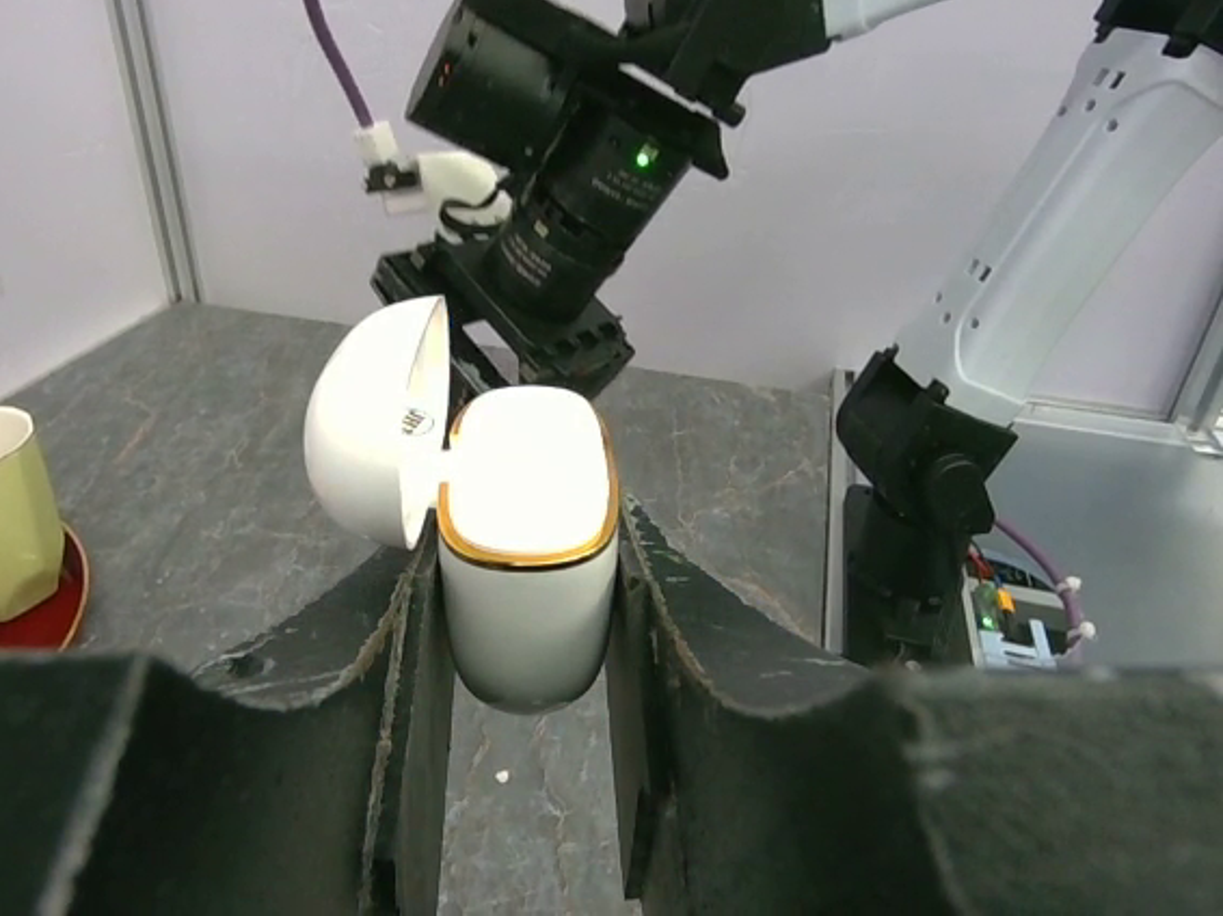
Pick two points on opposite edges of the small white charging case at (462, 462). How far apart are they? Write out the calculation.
Actual size ~ 5.7 cm
Edge pixels: (354, 327), (607, 643)
Size in pixels = sqrt((607 - 354)**2 + (643 - 327)**2) = 405 px
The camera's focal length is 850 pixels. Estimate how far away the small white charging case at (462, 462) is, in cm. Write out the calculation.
Distance = focal length * actual size / size in pixels = 850 * 5.7 / 405 = 12.0 cm
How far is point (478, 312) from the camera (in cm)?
40.1
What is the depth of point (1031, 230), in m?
0.411
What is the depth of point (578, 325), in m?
0.413
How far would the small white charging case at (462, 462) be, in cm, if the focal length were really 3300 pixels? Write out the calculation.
Distance = focal length * actual size / size in pixels = 3300 * 5.7 / 405 = 46.4 cm
